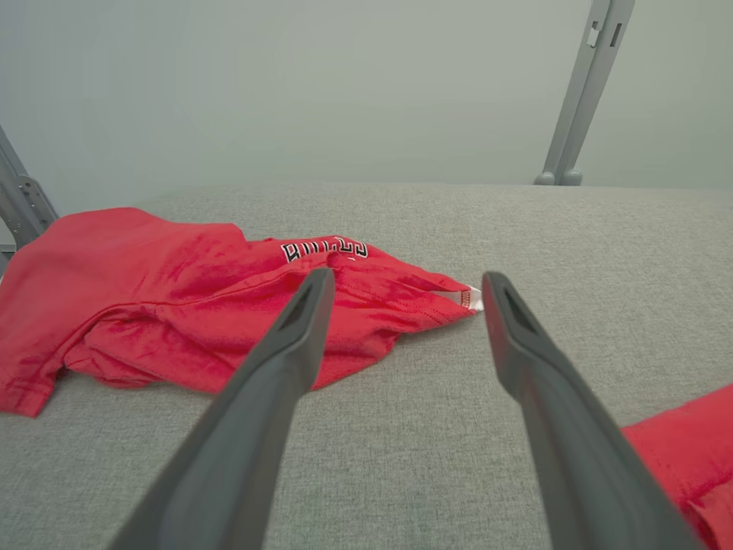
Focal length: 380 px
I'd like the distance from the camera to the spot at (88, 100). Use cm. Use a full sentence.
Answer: The estimated depth of the spot at (88, 100) from the camera is 53.6cm.
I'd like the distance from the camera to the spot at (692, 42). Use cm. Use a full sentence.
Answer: The estimated depth of the spot at (692, 42) from the camera is 54.8cm.
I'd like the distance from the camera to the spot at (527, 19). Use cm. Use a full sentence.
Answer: The estimated depth of the spot at (527, 19) from the camera is 51.6cm.
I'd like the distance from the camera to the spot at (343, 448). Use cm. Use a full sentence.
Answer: The estimated depth of the spot at (343, 448) from the camera is 19.4cm.
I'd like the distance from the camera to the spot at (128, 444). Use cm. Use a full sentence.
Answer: The estimated depth of the spot at (128, 444) from the camera is 20.0cm.
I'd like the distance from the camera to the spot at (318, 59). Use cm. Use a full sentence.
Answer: The estimated depth of the spot at (318, 59) from the camera is 52.9cm.
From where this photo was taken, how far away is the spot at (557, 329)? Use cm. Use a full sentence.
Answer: The distance from the camera to the spot at (557, 329) is 24.4cm.
